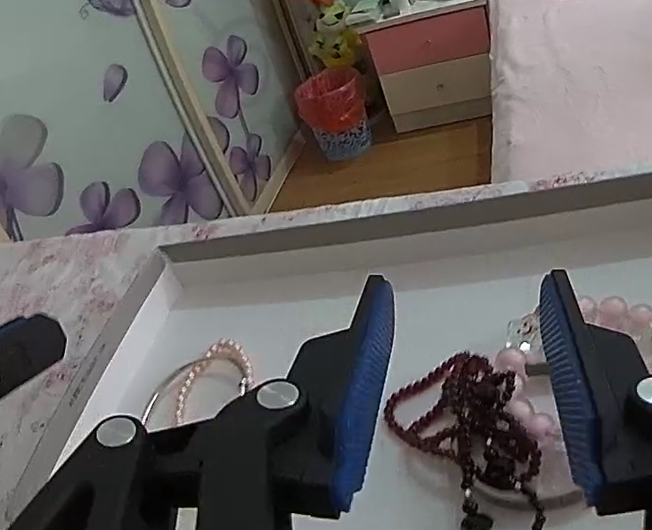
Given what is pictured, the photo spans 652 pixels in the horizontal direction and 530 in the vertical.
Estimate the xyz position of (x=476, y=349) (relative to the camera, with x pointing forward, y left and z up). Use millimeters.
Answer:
(243, -67, -40)

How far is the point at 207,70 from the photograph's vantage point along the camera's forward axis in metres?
1.717

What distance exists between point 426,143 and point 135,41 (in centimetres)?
107.4

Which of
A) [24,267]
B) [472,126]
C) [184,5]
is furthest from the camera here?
[472,126]

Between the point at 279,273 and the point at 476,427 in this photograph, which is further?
the point at 279,273

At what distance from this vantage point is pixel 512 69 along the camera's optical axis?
3.781ft

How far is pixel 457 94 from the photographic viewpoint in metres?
1.876

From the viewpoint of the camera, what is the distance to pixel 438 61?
5.949ft

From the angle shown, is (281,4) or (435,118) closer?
(435,118)

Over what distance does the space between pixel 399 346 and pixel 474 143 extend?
167.9 cm

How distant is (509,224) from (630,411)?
212 millimetres

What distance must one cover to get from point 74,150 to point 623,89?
4.103ft

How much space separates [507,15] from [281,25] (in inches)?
43.32

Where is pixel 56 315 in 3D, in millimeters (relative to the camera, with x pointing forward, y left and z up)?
(416, 225, -51)

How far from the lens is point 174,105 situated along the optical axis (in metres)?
1.593

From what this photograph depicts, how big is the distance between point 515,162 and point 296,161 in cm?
142.3

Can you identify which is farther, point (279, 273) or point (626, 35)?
point (626, 35)

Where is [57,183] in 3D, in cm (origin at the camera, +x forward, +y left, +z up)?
(118.3, 64.5, 15.4)

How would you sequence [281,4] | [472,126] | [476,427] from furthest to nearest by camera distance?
[281,4] → [472,126] → [476,427]

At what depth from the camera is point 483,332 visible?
24.9cm

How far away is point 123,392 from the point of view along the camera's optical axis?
0.309 meters

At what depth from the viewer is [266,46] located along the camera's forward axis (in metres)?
2.079

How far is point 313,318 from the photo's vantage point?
30.1 centimetres
